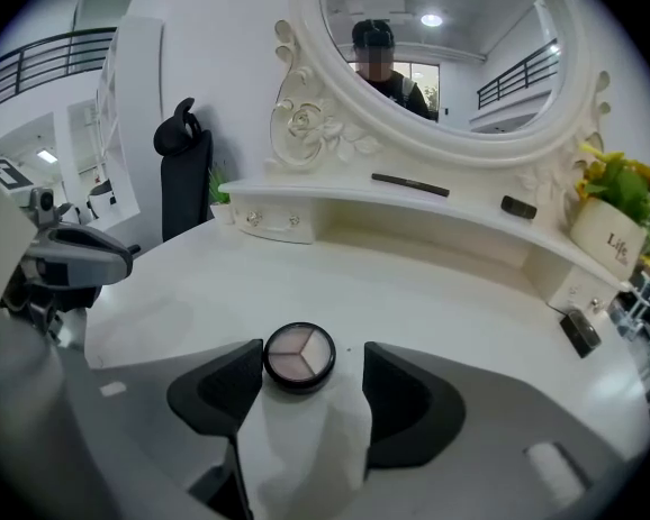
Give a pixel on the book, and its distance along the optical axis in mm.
book not visible
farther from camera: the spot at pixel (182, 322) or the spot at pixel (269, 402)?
the spot at pixel (182, 322)
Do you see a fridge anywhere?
no
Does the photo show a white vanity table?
yes
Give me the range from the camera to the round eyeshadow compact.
roughly 101 mm
